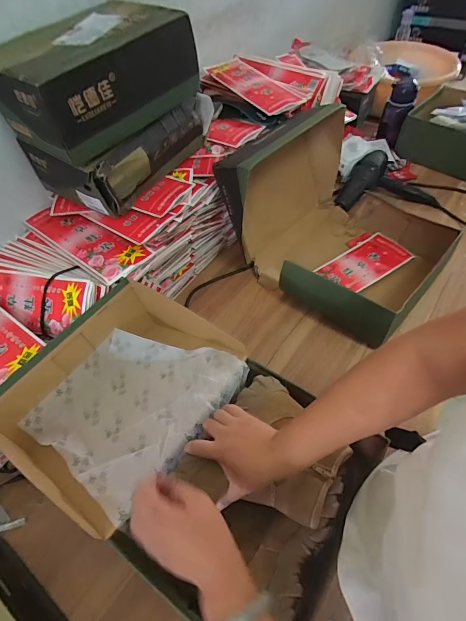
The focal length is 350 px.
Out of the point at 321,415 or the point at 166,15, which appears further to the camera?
the point at 166,15

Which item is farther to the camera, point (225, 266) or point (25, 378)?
point (225, 266)

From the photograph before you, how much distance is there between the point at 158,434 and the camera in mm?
531

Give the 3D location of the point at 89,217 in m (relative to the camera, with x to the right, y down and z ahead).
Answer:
(-0.300, -0.195, 0.739)

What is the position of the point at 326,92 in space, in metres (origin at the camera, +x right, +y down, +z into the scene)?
(0.277, -0.643, 1.041)

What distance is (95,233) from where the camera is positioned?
0.737 m

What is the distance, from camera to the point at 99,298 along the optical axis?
660 mm

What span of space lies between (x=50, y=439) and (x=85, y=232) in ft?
1.338

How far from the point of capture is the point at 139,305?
705 mm

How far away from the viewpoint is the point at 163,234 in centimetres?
72.2

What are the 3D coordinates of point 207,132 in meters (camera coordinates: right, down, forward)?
(-0.058, -0.410, 0.812)

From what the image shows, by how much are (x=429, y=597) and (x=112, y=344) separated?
1.921 ft

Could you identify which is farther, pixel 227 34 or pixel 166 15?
pixel 227 34

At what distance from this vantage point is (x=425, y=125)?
3.481ft

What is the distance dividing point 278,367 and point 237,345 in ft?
0.572

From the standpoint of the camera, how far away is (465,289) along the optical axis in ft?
2.678

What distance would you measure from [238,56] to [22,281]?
868mm

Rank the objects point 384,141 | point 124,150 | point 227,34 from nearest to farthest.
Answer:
point 124,150 < point 227,34 < point 384,141

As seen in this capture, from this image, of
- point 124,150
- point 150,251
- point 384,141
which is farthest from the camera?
point 384,141

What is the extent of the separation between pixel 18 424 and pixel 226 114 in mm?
831

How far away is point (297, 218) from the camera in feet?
3.101

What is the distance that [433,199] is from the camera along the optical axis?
3.311 ft

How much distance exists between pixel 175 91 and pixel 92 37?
0.157 m
